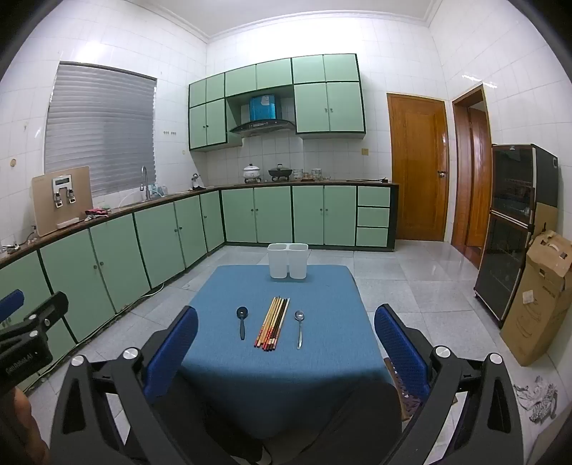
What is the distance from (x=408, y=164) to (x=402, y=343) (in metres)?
3.088

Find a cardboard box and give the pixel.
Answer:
(540, 297)

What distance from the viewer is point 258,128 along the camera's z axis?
2425 millimetres

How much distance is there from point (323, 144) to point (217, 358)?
9.330 ft

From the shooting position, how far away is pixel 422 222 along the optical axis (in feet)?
8.779

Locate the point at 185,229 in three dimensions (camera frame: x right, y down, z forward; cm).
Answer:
(-104.0, -15.2, 210.7)

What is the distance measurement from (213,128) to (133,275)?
6.992 ft

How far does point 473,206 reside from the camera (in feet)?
7.238

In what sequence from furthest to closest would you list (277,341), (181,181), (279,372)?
(181,181)
(277,341)
(279,372)

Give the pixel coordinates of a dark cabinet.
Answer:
(513, 225)

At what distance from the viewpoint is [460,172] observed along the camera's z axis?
2152 mm

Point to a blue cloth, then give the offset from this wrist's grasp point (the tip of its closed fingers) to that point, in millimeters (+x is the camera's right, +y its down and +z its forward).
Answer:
[315, 376], offset (63, 256, 292)

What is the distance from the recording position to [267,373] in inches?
17.01

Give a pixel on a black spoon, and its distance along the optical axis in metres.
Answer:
(241, 316), 0.624 metres

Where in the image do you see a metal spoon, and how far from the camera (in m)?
(299, 327), 0.577 m

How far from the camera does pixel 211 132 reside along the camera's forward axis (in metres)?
2.581

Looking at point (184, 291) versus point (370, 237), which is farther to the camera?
point (370, 237)

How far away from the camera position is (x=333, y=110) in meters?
2.125

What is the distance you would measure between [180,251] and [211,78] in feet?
7.916

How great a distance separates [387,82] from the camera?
2.163m

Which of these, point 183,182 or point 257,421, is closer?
point 257,421

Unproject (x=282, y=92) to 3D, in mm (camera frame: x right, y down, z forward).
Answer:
(-51, -1950, 2359)

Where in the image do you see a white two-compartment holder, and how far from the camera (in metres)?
(288, 260), 0.840 metres
